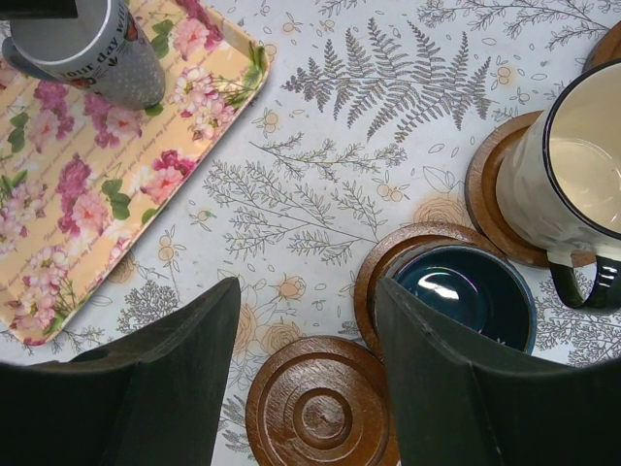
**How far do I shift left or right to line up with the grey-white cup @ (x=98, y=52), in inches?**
5.1 in left

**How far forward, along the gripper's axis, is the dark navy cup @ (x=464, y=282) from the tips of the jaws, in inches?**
Around 2.2 in

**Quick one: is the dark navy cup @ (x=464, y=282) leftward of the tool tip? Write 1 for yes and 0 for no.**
0

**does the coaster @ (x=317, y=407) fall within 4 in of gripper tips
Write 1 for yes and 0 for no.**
0

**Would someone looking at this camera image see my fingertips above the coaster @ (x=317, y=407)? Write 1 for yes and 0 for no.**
1

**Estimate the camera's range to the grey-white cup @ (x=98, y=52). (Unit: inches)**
Around 9.1 in

